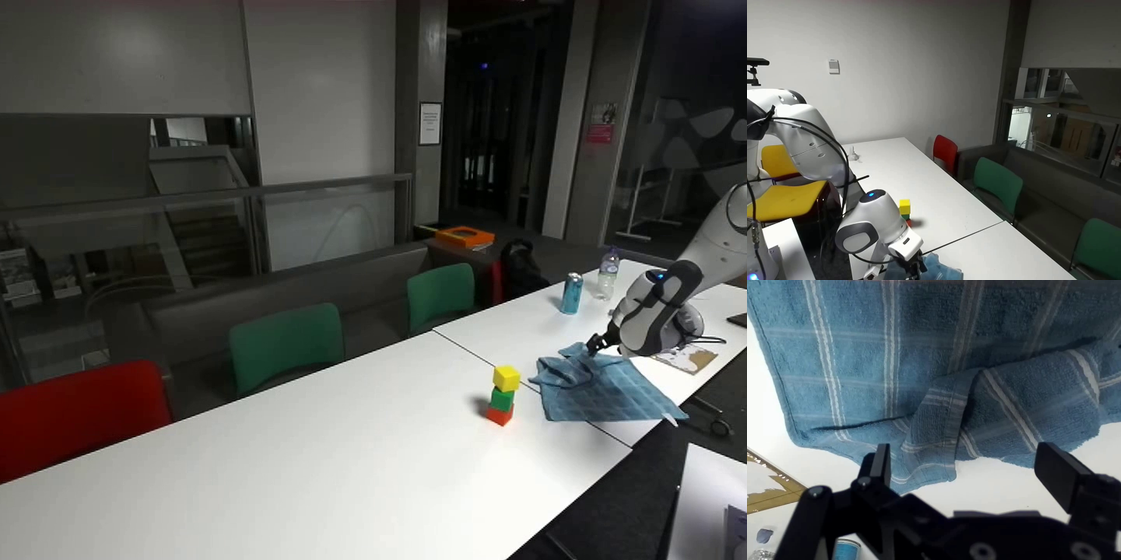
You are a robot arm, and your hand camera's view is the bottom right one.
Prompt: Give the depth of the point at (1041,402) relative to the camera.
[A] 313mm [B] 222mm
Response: [B]

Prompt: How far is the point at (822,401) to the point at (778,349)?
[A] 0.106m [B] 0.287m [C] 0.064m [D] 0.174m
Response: [C]

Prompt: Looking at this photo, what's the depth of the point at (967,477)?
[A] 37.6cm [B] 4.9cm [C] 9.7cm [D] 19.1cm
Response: [A]

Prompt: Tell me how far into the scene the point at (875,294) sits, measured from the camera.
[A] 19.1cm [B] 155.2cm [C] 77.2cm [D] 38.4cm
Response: [A]

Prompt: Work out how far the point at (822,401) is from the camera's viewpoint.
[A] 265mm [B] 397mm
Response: [A]

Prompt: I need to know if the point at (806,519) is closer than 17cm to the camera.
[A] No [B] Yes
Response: [B]

